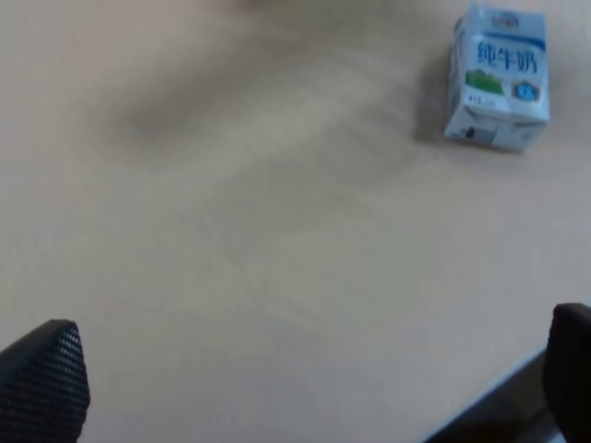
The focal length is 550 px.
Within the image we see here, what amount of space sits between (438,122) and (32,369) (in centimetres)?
28.8

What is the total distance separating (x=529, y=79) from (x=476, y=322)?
141 millimetres

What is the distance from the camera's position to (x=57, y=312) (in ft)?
0.910

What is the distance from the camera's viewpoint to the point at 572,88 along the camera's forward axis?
1.158 feet

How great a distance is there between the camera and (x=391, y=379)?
266mm

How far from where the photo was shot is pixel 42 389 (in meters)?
0.102

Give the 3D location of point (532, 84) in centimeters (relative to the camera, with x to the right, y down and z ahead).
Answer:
(13.4, -7.9, 31.4)

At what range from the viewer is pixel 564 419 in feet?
0.374

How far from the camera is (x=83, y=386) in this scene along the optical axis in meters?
0.120

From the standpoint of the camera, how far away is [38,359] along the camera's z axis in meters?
0.100

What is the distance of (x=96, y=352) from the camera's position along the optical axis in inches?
10.59

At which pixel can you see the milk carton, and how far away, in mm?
[499,77], 315 mm

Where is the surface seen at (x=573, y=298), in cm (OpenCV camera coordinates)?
(14.4, 3.8, 28.8)

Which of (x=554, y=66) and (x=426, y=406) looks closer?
(x=426, y=406)

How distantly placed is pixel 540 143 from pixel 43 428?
1.024ft
